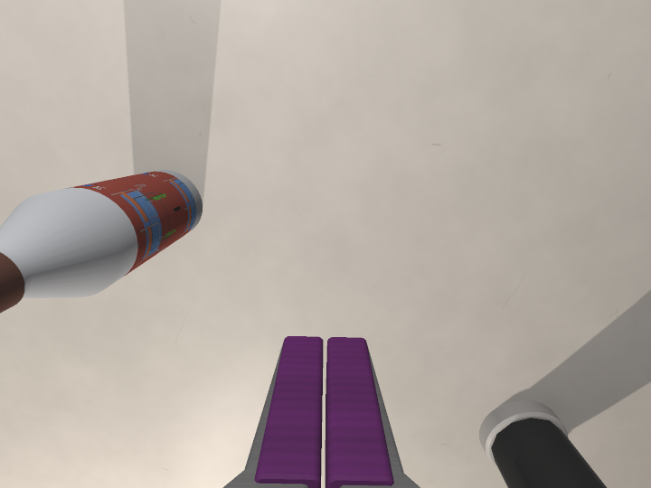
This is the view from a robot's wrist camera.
Which way should the end effector shift to line up with the bottle near (92, 234), left or right? Answer: Left, judging by the image.
Which way should the end effector shift to line up with point (501, 254), left or right? Answer: Right, judging by the image.
Which way should the end effector shift to line up with point (165, 201), left or right? Answer: Left, judging by the image.
Which way should the end effector shift to line up with point (642, 189), left or right? Answer: Right, judging by the image.
Depth reading at point (165, 201)? Answer: It's 248 millimeters away.
